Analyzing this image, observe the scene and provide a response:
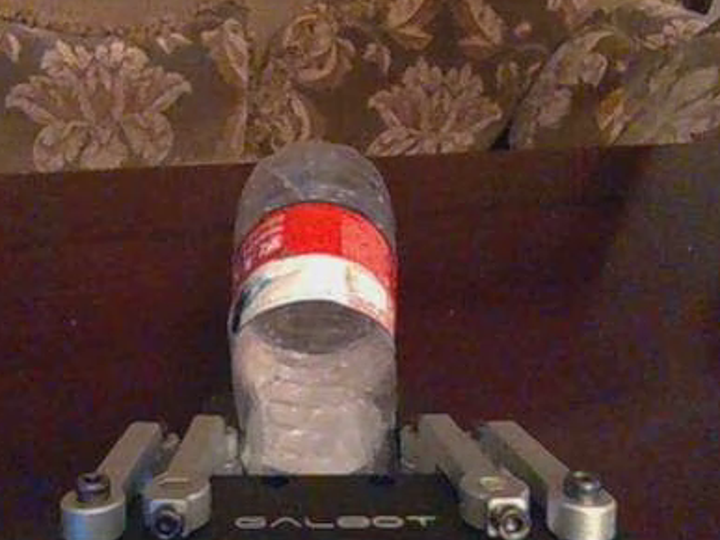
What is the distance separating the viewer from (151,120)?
1.265m

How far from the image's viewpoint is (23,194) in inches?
14.01

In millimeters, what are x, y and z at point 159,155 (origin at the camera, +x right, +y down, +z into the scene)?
(-364, -208, 1286)

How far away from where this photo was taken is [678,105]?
49.04 inches

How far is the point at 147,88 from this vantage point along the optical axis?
125.5 cm

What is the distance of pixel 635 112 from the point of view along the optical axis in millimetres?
1286

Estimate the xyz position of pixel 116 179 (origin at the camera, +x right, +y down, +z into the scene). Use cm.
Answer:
(-13.4, -5.0, 38.7)

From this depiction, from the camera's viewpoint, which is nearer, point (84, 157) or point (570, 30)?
point (84, 157)

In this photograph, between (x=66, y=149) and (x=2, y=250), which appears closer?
(x=2, y=250)

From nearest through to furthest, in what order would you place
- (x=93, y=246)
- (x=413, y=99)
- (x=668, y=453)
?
(x=668, y=453) < (x=93, y=246) < (x=413, y=99)

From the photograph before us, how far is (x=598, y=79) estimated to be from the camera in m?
1.360

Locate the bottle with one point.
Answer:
(315, 291)

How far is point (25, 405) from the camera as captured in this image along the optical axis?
0.238m

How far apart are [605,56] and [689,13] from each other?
29.7 centimetres

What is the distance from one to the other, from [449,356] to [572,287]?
3.66 inches

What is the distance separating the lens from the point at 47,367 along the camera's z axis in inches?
10.07

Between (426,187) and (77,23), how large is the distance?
3.452ft

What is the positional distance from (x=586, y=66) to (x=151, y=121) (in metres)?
0.810
